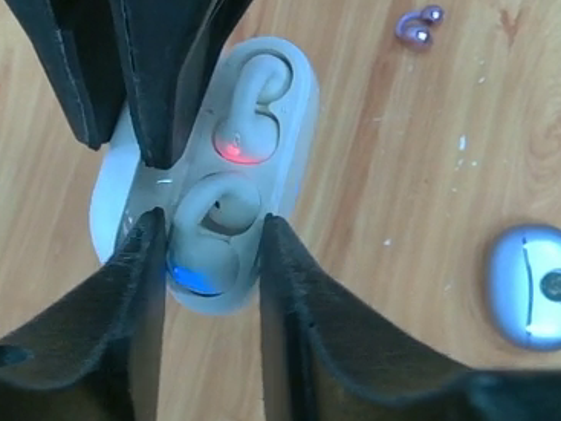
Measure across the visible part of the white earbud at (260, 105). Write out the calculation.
Actual span ≈ 2.6 cm
Edge pixels: (235, 163), (280, 59)
Apparent span = √((280 − 235)² + (163 − 59)²) = 113 px
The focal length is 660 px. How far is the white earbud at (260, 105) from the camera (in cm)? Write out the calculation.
Distance = focal length × actual span / apparent span = 660 × 2.6 / 113 = 15.2 cm
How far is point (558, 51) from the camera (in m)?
0.369
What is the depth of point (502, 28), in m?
0.382
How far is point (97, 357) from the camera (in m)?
0.074
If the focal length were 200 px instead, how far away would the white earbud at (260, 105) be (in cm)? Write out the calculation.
Distance = focal length × actual span / apparent span = 200 × 2.6 / 113 = 4.6 cm
